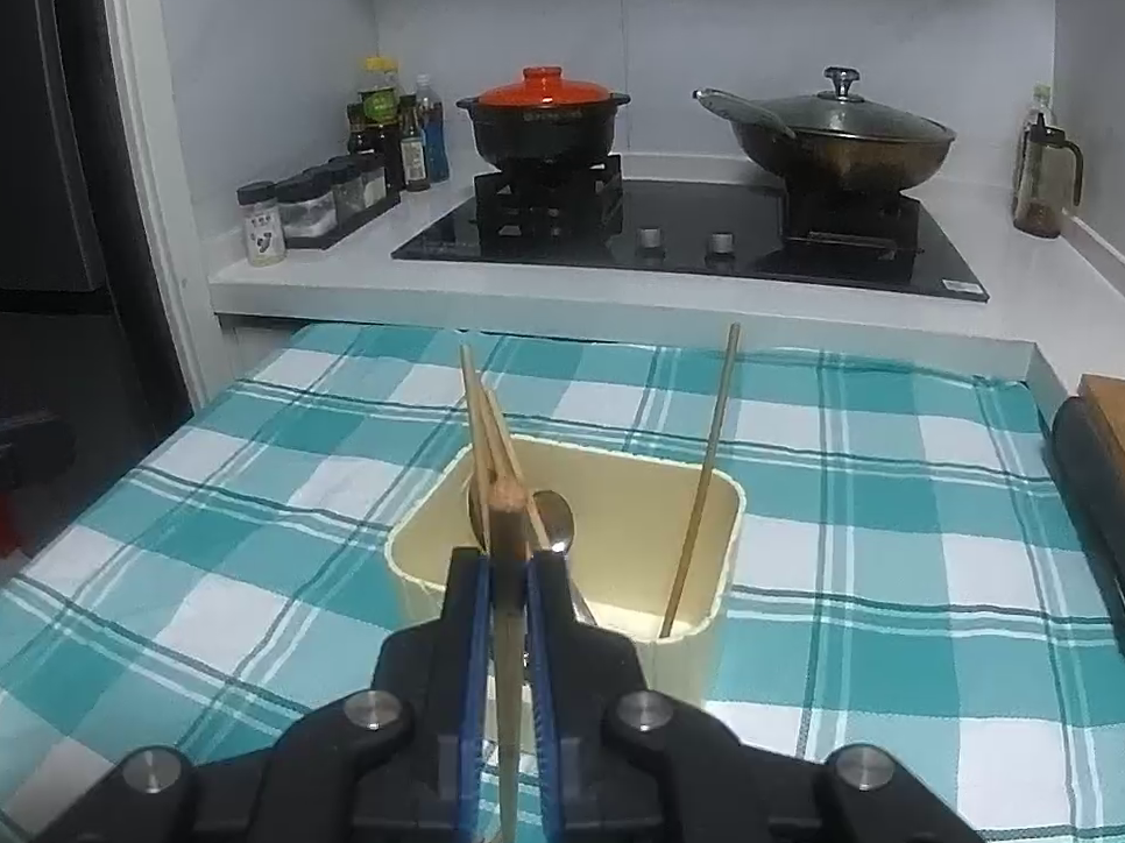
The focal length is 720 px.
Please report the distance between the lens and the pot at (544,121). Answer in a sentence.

Measured from the camera, the pot at (544,121) is 0.913 meters away.

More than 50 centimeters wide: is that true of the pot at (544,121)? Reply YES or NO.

NO

